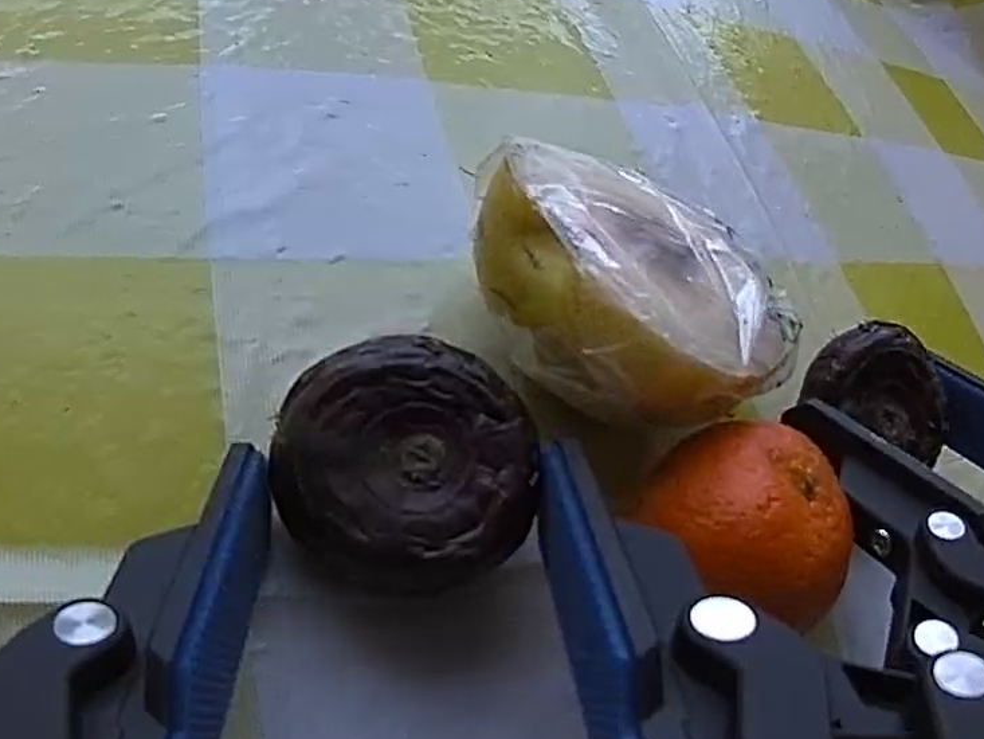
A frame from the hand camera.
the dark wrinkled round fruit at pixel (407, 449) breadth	39mm.
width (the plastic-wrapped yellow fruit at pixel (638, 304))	59mm.
